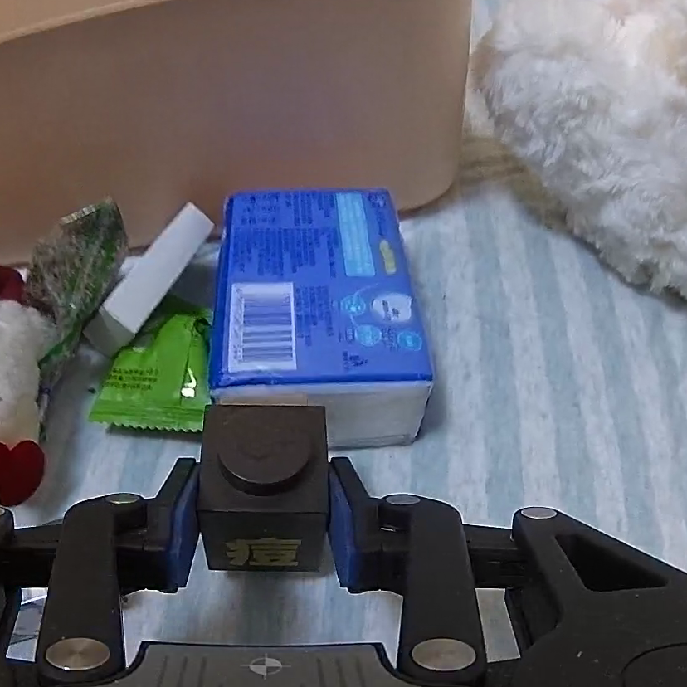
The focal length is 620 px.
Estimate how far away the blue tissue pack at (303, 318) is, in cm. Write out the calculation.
Real span ≈ 6.7 cm
Endpoints: (213, 319), (423, 317)
Apparent span = √((423 - 213)² + (319 - 317)²) = 210 px
Depth = focal length · real span / apparent span = 620 · 6.7 / 210 = 19.8 cm
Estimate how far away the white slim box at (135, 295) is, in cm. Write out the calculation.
Real span ≈ 6.8 cm
Endpoints: (96, 348), (200, 211)
Apparent span = √((200 - 96)² + (348 - 211)²) = 172 px
Depth = focal length · real span / apparent span = 620 · 6.8 / 172 = 24.5 cm
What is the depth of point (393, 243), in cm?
21.8
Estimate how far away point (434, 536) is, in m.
0.086
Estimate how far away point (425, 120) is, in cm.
23.3
